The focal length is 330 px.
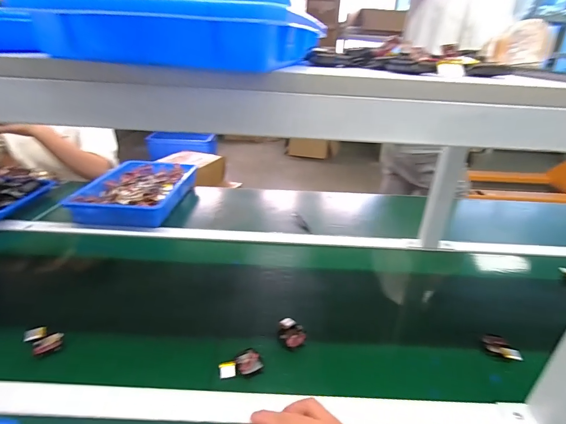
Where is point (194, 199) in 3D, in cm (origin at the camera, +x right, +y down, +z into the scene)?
(-27.9, -4.0, 105.2)

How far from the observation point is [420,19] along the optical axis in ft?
3.919

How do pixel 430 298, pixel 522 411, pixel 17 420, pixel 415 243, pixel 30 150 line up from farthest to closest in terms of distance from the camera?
pixel 430 298 → pixel 30 150 → pixel 415 243 → pixel 522 411 → pixel 17 420

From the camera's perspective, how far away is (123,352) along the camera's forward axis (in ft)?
1.681

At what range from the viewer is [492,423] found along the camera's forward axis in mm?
421

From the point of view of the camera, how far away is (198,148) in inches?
101.59

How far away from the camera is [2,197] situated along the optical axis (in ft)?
2.836

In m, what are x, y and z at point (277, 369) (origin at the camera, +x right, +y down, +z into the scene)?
(-0.008, 0.237, 0.498)

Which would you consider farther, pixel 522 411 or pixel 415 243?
pixel 415 243

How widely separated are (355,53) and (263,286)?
0.486 m

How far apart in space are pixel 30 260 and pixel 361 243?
1007 mm

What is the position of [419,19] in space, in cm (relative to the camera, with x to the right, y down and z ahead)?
(50.0, -70.2, 120.1)

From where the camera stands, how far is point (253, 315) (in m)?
0.607

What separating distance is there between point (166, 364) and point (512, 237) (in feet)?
3.678

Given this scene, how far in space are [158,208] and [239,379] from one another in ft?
1.638

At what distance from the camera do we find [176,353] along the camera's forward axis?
20.47 inches

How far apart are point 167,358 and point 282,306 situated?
0.222 m

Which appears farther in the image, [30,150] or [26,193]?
[30,150]

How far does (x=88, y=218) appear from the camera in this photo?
0.778 meters

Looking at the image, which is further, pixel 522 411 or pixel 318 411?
pixel 522 411

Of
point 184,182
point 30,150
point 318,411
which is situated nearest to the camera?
point 318,411

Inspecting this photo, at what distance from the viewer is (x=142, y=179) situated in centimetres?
99.8

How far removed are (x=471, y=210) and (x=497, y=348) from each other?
78.4cm
